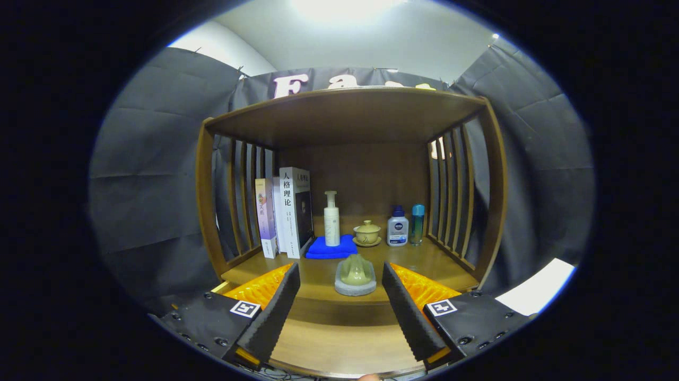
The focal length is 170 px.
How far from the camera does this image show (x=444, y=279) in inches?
10.34

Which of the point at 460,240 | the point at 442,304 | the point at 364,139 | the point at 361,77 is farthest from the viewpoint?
the point at 361,77

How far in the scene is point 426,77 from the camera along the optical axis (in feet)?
3.161

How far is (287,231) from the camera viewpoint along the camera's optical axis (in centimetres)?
41.1

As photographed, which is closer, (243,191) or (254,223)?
(243,191)

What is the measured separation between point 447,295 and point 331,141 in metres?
0.527

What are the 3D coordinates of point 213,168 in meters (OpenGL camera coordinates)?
(-0.740, 0.194, -0.771)

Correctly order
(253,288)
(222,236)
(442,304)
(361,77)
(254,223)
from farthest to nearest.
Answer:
(361,77) → (222,236) → (254,223) → (253,288) → (442,304)

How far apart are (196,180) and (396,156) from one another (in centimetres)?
56.0

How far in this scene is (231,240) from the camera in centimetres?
83.6

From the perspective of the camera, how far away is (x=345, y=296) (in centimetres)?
25.5

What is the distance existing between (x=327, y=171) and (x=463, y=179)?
415 millimetres

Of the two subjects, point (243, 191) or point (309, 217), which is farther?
point (309, 217)

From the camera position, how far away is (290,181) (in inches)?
15.83

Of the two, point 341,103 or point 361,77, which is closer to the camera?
point 341,103

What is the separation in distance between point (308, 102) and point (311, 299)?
1.271ft

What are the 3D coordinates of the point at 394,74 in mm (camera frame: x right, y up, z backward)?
(399, 1125, -982)

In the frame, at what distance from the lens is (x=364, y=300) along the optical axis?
0.785 ft

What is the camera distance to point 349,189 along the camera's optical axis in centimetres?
57.1

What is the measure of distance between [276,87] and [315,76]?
32.4cm

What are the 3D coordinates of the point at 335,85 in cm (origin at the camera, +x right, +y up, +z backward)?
(-6.6, 96.4, -103.0)

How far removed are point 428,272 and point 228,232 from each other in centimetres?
99.7

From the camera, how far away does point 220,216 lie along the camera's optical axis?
79.2 centimetres
